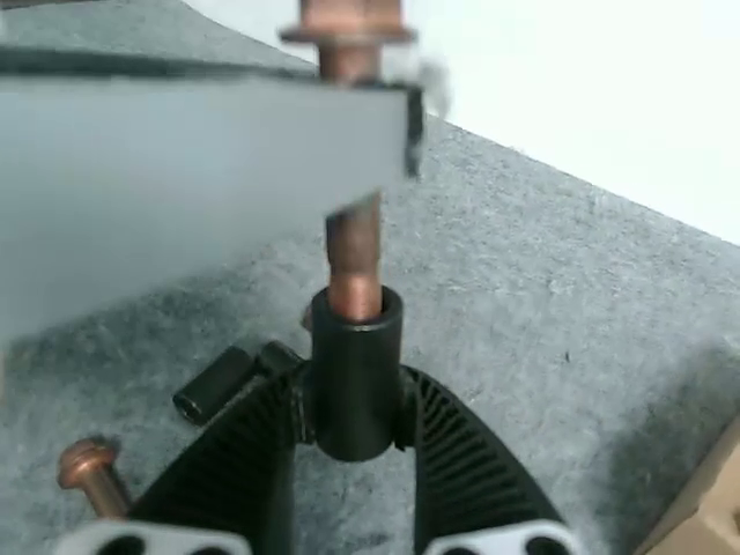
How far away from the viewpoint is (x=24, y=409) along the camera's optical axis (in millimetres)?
215

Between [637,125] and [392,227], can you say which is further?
[637,125]

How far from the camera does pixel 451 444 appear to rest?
98 millimetres

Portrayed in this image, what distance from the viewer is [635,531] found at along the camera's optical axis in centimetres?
21.5

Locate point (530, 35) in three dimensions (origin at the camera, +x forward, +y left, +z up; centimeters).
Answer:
(42.0, -11.8, 19.5)

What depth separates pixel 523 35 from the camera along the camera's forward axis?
1.388 feet

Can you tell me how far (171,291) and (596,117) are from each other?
0.346m

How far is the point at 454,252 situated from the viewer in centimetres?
34.1

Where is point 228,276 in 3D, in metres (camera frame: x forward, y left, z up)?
(0.291, 0.087, 0.001)

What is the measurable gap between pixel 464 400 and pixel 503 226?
6.44 inches

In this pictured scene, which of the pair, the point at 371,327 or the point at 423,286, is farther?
the point at 423,286

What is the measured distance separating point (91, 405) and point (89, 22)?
0.495 meters

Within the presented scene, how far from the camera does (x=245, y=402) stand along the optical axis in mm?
104

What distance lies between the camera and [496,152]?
0.462 meters

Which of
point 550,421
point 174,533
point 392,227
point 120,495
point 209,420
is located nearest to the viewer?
point 174,533

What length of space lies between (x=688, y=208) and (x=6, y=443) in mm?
457

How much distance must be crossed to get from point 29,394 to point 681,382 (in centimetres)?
31.8

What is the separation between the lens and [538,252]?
14.02 inches

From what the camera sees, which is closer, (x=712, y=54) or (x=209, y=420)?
(x=209, y=420)

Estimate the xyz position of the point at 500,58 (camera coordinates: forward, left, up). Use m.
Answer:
(0.442, -0.098, 0.185)

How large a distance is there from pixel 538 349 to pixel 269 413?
0.696ft

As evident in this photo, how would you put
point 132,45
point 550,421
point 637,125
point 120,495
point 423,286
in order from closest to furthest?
1. point 120,495
2. point 550,421
3. point 423,286
4. point 637,125
5. point 132,45

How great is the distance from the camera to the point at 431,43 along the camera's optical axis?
0.468 m
